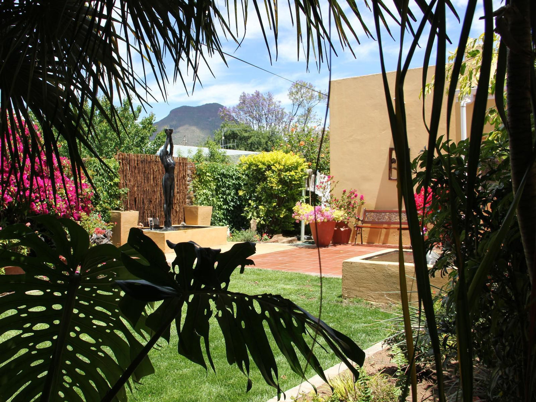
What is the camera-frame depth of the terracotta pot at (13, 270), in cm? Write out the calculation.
Edges: (4, 270), (23, 270)
True size across the line of sight ≈ 21.7 cm
Apparent size = 23 - 4 = 19 px
Focal length ≈ 450 px
Distance = focal length · true size / apparent size = 450 · 21.7 / 19 = 513.9 cm
